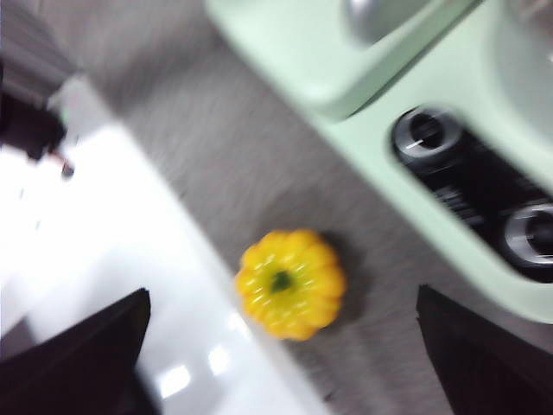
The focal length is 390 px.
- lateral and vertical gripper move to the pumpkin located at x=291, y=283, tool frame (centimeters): right by 1, down by 8
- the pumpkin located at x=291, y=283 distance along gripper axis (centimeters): 14
